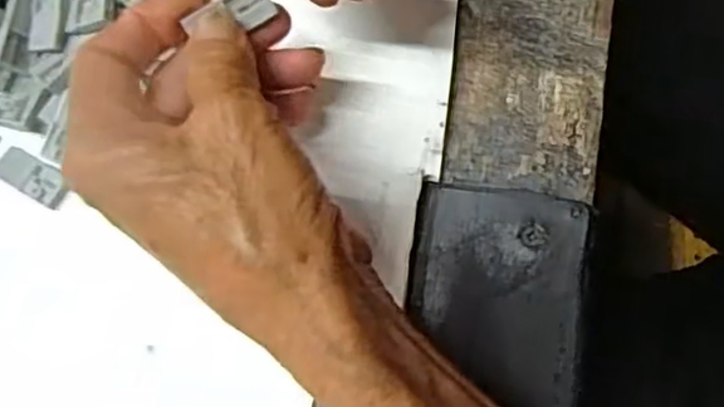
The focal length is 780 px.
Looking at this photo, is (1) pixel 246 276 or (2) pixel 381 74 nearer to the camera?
(1) pixel 246 276

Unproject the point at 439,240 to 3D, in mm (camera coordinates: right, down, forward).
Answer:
(27, 13, 267)

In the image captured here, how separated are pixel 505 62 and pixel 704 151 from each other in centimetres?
24.9

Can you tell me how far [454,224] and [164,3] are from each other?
11.7 cm

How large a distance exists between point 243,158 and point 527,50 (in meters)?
0.14

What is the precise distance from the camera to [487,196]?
0.27 metres

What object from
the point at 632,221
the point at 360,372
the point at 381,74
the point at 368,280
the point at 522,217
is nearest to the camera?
the point at 360,372

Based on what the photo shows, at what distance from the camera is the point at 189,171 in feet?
0.68

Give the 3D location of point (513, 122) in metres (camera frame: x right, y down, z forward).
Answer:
(0.057, -0.030, 0.285)

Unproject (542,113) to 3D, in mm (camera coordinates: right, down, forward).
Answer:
(68, -34, 284)

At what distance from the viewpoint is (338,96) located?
0.29 m

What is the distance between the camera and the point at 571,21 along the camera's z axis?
0.29 metres

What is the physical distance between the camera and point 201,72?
0.753 ft

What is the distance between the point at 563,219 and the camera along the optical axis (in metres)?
0.26

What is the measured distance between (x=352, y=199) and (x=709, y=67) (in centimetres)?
30.4

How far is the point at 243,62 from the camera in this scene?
23.4 cm

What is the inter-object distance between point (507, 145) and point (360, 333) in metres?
0.12

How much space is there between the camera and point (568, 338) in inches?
9.94

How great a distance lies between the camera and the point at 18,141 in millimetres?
312

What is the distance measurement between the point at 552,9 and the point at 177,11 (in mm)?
137

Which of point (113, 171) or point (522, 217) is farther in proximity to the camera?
point (522, 217)

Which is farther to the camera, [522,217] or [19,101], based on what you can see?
[19,101]

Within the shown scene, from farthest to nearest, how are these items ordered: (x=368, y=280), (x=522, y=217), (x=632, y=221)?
(x=632, y=221), (x=522, y=217), (x=368, y=280)
